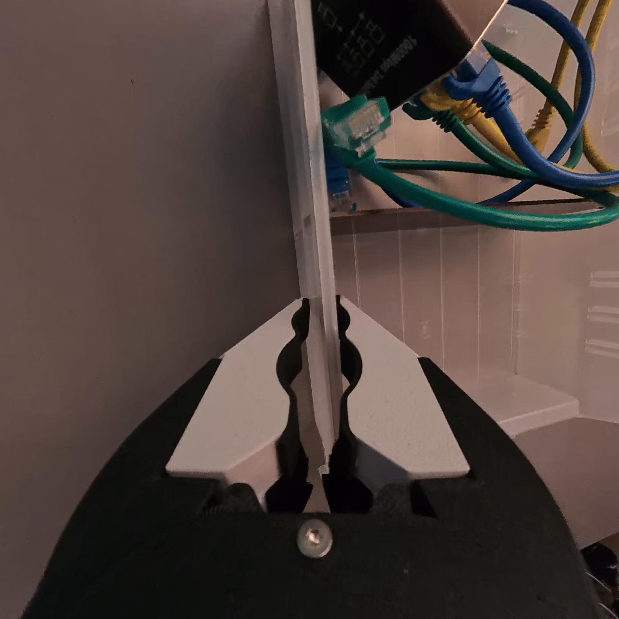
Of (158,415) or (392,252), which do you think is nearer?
(158,415)

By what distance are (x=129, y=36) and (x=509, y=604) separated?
0.25 meters

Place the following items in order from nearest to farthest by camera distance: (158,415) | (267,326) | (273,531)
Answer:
(273,531)
(158,415)
(267,326)

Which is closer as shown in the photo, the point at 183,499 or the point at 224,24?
the point at 183,499

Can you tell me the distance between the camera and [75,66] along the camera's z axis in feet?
0.55

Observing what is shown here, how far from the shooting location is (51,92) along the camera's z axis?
16.5cm

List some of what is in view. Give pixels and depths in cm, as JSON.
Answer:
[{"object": "loose blue plug", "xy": [340, 182], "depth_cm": 14.2}, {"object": "black switch", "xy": [393, 26], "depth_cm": 11.0}, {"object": "loose green plug", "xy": [358, 123], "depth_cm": 11.4}, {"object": "dark flat board", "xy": [529, 203], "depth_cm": 16.9}, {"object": "pale grey tabletop", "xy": [120, 162], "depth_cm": 17.4}]

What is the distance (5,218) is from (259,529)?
0.667ft

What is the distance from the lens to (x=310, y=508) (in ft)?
0.73

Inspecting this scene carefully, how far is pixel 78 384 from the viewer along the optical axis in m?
0.18

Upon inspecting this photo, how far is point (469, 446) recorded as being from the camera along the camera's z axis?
0.07 metres

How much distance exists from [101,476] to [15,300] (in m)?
0.16

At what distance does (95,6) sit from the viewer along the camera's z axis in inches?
6.53

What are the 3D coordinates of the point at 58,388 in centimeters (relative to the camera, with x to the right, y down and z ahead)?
(-14.2, 4.5, 17.8)

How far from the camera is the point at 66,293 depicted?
174 millimetres

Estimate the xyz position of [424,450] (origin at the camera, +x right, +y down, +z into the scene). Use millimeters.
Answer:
(26, 32, 65)

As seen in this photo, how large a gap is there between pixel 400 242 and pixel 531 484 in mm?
180

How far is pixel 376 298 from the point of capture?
0.708 feet
